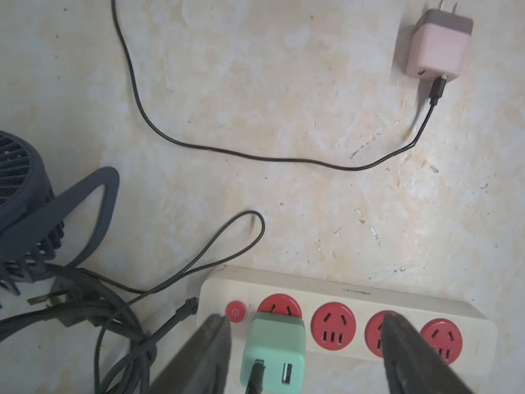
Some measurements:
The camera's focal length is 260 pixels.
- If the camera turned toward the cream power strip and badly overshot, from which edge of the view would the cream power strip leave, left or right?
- left
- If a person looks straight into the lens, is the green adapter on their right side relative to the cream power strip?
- yes
